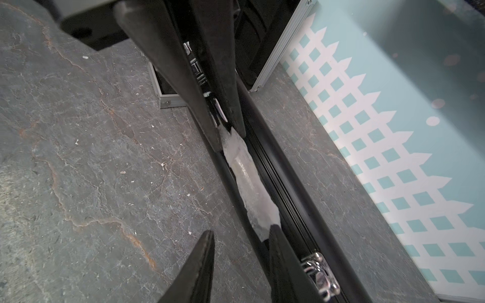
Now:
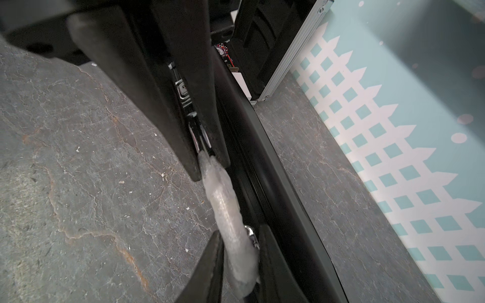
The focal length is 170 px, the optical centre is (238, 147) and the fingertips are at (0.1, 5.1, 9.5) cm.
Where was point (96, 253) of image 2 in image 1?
[104, 238]
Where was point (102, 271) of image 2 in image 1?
[111, 255]
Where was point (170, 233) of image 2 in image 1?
[173, 218]
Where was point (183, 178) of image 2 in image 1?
[182, 167]
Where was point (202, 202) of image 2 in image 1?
[202, 188]
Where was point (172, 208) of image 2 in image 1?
[174, 195]
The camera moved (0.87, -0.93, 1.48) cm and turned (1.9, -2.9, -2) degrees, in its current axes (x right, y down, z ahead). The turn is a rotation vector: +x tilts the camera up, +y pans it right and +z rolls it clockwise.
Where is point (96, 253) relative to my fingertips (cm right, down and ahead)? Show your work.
Same point in image 1: (104, 238)
Lens distortion: small
Without the rotation = (104, 238) rotated by (-1.9, 2.9, 2) degrees = (112, 237)
Parallax in x = 112 − 96 = 16 px
Pixels from centre = 112 − 238 = -126 px
Depth = (focal length × move right − pixels from centre × move ahead) / parallax = (170 × 0.87 − (-126) × 1.48) / 16 = (147.9 − (-186.48)) / 16 = 334.38 / 16 = 20.9 cm
Right of the camera ≈ -17.5 cm
Down from the camera ≈ 12.2 cm
From the fingertips = (right, down, depth) − fingertips = (-17.5, 12.2, 20.9) − (0.1, 5.1, 9.5) = (-17.6, 7.1, 11.4) cm
Is that point where the fingertips would close? no
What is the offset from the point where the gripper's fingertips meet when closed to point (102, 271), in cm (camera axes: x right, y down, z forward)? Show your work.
Same point in image 1: (111, 255)
Lens distortion: small
Without the rotation = (111, 255) rotated by (-1.9, 2.9, 2) degrees = (118, 255)
Parallax in x = 118 − 102 = 16 px
Pixels from centre = 118 − 238 = -120 px
Depth = (focal length × move right − pixels from centre × move ahead) / parallax = (170 × 0.87 − (-120) × 1.48) / 16 = (147.9 − (-177.6)) / 16 = 325.5 / 16 = 20.3 cm
Right of the camera ≈ -16.3 cm
Down from the camera ≈ 13.9 cm
From the fingertips = (right, down, depth) − fingertips = (-16.3, 13.9, 20.3) − (0.1, 5.1, 9.5) = (-16.4, 8.8, 10.8) cm
Is that point where the fingertips would close? no
